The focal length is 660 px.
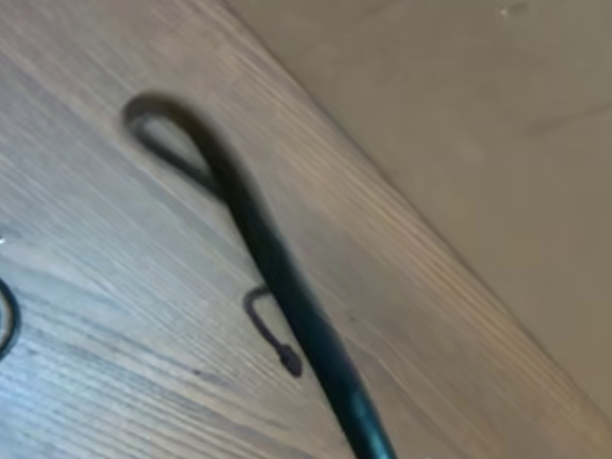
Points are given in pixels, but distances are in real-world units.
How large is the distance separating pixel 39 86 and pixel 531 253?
1.462 ft

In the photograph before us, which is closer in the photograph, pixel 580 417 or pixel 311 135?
pixel 311 135

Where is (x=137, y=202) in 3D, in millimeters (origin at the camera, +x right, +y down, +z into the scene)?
(-124, -19, 529)

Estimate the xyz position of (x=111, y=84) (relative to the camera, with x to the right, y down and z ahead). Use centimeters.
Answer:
(-14.2, -10.7, 53.2)

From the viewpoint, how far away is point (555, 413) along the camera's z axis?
2.502 feet

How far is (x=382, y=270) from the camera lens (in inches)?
25.47

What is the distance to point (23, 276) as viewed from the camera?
0.480 meters

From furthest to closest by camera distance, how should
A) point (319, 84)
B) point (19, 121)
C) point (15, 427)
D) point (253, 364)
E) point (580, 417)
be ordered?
point (580, 417)
point (319, 84)
point (253, 364)
point (19, 121)
point (15, 427)

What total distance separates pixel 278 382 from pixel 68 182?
226 millimetres

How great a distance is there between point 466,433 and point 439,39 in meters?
0.407

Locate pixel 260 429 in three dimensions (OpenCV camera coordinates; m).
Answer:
(-0.037, 0.167, 0.555)

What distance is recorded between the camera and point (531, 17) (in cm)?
44.4

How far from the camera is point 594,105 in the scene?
467 mm

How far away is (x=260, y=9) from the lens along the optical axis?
578 mm

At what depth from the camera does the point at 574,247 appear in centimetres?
59.7

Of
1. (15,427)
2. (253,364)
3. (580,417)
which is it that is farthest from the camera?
(580,417)

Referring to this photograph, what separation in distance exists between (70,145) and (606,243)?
44.7 centimetres

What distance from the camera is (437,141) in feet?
1.930

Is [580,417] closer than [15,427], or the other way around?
[15,427]

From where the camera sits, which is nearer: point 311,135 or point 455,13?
point 455,13

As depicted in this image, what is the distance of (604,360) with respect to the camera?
0.716 meters

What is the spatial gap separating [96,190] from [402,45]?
0.254m

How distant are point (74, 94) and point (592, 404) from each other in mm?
689
